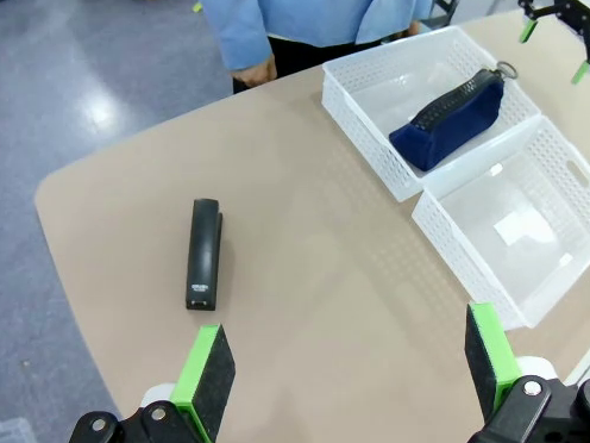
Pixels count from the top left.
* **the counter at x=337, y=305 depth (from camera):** 0.49 meters.
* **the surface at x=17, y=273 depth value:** 1.31 meters.
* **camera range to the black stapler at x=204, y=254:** 0.45 meters.
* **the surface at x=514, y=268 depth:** 0.54 meters.
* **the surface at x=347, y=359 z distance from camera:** 0.46 meters.
